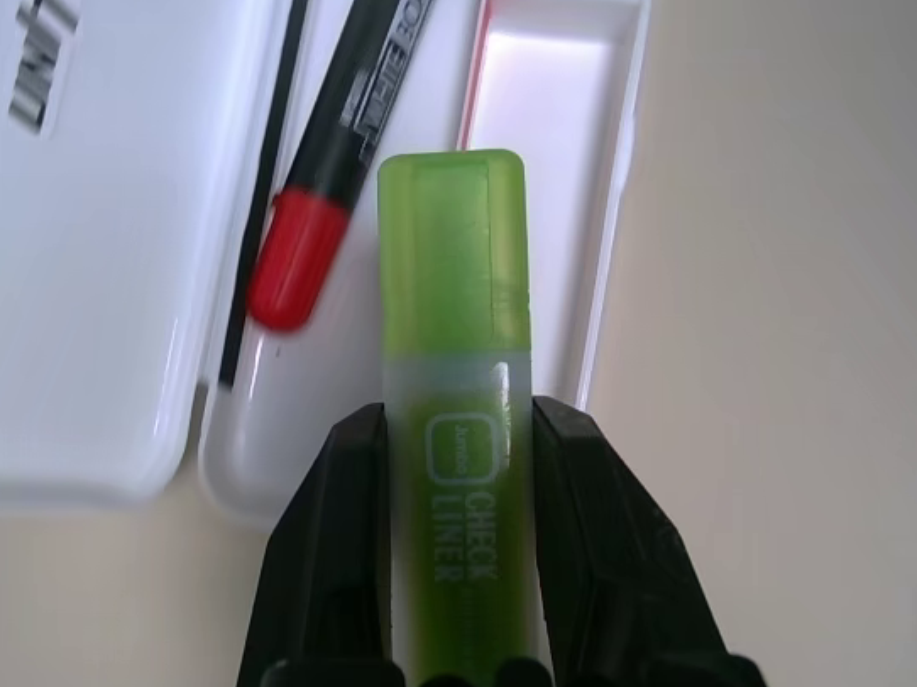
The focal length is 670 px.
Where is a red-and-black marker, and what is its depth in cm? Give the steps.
Position in the image: (383, 26)
Edges: (302, 141), (367, 166)
Apparent size = √((367 − 302)² + (166 − 141)²) = 70 px
Physical size ≈ 1.6 cm
Distance from the camera = focal length × physical size / apparent size = 670 × 1.6 / 70 = 15.3 cm
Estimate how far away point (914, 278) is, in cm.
16.3
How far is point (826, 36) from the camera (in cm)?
16.9
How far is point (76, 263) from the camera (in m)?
0.14
